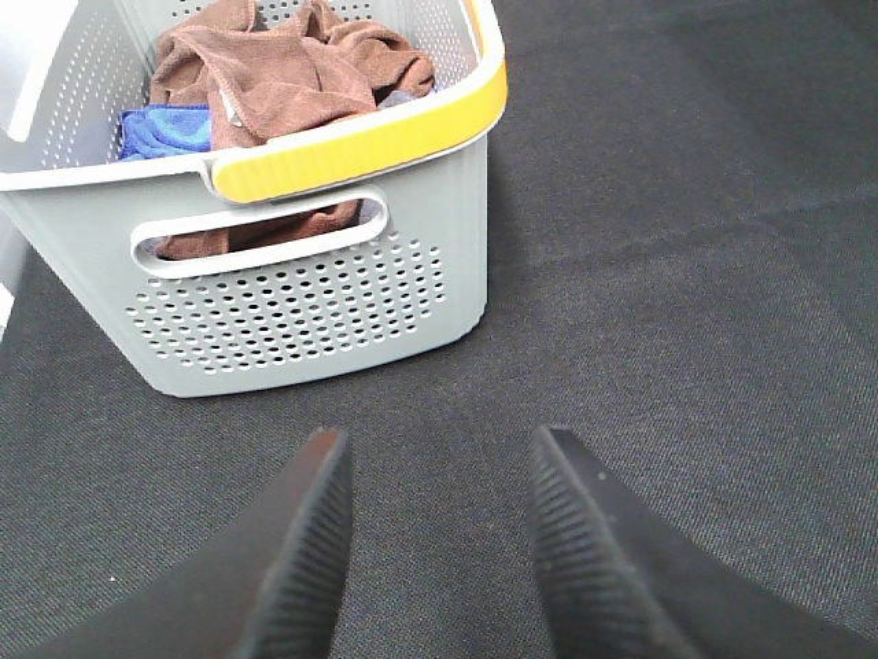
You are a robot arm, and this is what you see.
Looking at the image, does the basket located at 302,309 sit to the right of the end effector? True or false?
false

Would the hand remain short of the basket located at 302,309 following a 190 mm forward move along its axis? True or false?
true

